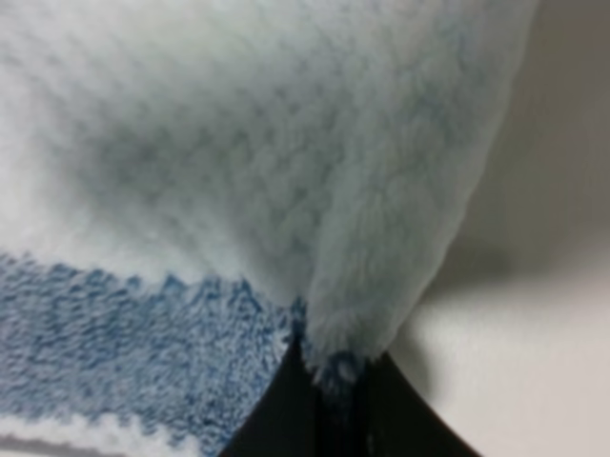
How much farther the spot at pixel column 532, row 209 is than the spot at pixel column 347, row 392 from the camera: 0.027 m.
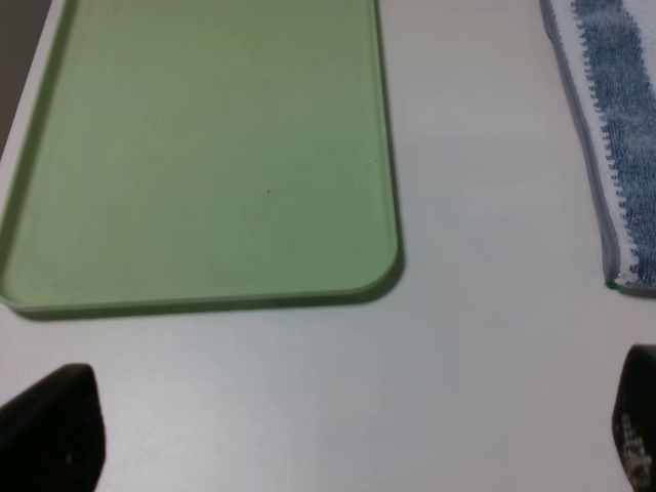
How much farther the spot at pixel column 349, row 138 is than the spot at pixel column 644, row 297 from the camera: 0.077 m.
